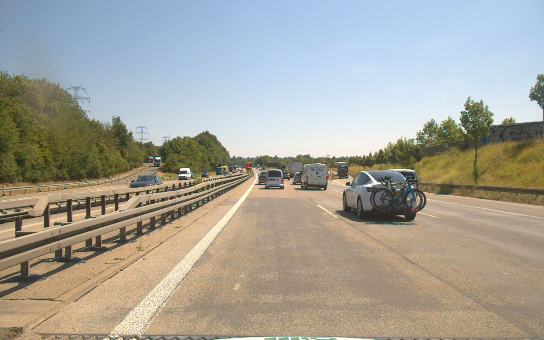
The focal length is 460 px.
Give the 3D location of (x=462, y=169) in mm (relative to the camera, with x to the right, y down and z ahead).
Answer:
(18411, 240, 45338)

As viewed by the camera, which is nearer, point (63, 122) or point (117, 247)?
point (117, 247)

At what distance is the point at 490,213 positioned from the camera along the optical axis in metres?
17.7

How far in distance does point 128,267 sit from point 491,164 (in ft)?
129

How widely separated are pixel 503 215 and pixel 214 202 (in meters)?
13.1

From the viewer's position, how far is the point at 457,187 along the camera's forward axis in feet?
127

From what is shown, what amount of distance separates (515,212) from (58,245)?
1740cm

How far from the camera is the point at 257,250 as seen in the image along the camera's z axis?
8.98 meters

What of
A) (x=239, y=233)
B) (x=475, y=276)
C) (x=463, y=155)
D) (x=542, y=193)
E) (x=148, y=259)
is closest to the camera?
(x=475, y=276)

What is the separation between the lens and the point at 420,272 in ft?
23.3

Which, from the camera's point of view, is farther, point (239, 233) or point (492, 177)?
point (492, 177)

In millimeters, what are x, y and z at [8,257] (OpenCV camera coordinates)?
(-2924, 938, 4983)

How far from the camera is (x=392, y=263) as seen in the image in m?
7.65

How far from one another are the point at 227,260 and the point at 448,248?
4633 millimetres

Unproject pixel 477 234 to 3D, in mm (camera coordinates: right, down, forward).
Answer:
(5055, 1619, 11513)

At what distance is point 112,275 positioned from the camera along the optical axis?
6637mm

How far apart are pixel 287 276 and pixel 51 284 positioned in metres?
3.08

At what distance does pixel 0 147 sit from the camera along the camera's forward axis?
51.8 metres

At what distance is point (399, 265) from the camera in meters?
7.52

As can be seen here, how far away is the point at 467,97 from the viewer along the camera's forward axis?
38583 mm

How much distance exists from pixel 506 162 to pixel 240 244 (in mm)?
35309

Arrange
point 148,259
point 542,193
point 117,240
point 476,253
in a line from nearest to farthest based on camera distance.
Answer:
point 148,259 < point 476,253 < point 117,240 < point 542,193

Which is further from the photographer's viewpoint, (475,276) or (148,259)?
(148,259)
